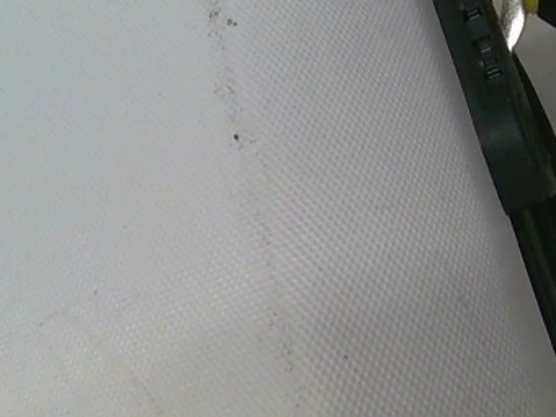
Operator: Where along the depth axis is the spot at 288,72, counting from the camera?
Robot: I'd say 125 mm.
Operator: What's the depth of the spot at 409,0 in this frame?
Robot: It's roughly 130 mm from the lens.
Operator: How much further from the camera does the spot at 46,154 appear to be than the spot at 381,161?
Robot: The spot at 46,154 is 31 mm farther back.
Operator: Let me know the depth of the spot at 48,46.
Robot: The depth is 155 mm.
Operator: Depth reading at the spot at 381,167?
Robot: Somewhere near 113 mm.
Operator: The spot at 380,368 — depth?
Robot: The depth is 103 mm.
